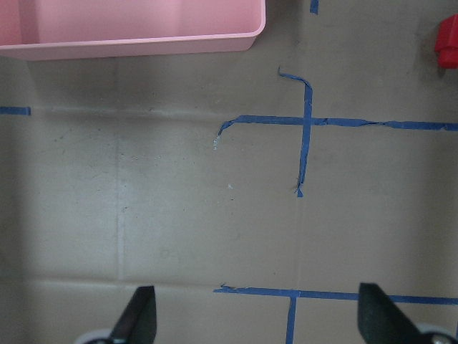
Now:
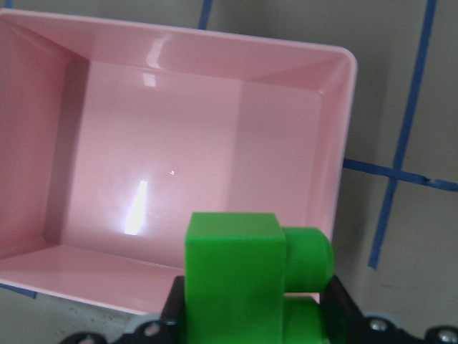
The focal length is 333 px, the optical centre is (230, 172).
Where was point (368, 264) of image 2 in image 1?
[311, 10]
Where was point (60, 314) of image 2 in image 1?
[56, 125]
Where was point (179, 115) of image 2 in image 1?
out of view
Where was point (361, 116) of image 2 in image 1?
out of view
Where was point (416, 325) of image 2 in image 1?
[359, 56]
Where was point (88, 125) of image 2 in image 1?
out of view
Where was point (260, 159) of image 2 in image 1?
out of view
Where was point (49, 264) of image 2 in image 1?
[34, 52]
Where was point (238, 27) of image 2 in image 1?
out of view
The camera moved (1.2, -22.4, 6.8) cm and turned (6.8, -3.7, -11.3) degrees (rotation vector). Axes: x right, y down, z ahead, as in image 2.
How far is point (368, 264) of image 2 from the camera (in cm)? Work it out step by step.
Same point in image 1: (311, 10)
Lens distortion: small
Corrected for the turn = (311, 10) rotated by (-6.8, 3.7, 11.3) degrees = (356, 74)
Shift in y = 74 - 264 = -190 px
Pixels from centre = 74 - 172 = -98 px
Depth = (focal length * move down - pixels from centre * move ahead) / shift = (333 * (-22.4) - (-98) * 6.8) / (-190) = (-7459.2 - (-666.4)) / (-190) = -6792.8 / (-190) = 35.8 cm
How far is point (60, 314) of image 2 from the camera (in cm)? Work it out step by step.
Same point in image 1: (56, 125)
Lens distortion: small
Corrected for the turn = (56, 125) rotated by (-6.8, 3.7, 11.3) degrees = (93, 136)
Shift in y = 136 - 314 = -178 px
Pixels from centre = 136 - 172 = -36 px
Depth = (focal length * move down - pixels from centre * move ahead) / shift = (333 * (-22.4) - (-36) * 6.8) / (-178) = (-7459.2 - (-244.8)) / (-178) = -7214.4 / (-178) = 40.5 cm
